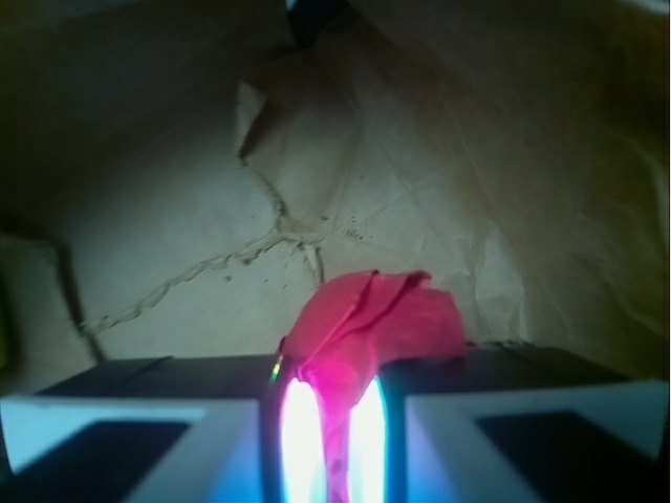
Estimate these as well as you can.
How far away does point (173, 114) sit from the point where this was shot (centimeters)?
16.1
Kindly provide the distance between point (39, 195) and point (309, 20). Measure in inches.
5.9
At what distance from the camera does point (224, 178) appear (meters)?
0.160
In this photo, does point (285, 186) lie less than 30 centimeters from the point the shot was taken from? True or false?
true
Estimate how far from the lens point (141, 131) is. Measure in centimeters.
16.1
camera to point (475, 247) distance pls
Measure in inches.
5.6
